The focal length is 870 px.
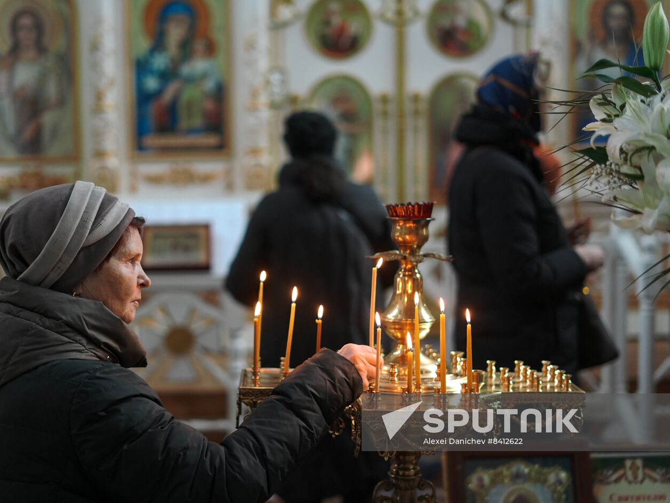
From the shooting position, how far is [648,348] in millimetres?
4453

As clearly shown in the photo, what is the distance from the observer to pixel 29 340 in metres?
1.43

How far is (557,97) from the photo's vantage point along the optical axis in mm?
5738

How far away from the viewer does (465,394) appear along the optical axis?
4.72 ft

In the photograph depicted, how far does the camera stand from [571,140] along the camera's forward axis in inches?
285

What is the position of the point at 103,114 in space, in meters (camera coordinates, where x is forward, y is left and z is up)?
(7.24, 1.92, 1.13)

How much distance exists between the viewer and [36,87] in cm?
736

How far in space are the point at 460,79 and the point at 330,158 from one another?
15.3 feet

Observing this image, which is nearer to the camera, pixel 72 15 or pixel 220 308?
pixel 220 308

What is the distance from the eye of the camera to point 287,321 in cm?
311

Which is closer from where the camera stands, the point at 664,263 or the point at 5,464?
the point at 5,464

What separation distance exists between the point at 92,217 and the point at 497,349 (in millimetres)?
1507

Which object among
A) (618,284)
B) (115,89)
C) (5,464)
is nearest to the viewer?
(5,464)

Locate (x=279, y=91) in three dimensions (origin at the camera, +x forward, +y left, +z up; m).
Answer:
(7.18, 0.45, 1.31)

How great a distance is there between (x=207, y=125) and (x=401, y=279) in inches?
240

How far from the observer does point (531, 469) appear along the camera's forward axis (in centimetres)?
146

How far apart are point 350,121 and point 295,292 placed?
20.0 feet

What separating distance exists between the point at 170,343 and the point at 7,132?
3.25 metres

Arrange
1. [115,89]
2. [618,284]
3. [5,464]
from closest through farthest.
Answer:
[5,464], [618,284], [115,89]

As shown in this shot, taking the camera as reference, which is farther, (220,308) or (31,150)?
(31,150)

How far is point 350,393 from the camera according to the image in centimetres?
149

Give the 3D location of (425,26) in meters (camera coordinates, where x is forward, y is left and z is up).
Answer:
(7.48, -0.78, 1.92)

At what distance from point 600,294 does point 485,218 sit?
195 inches
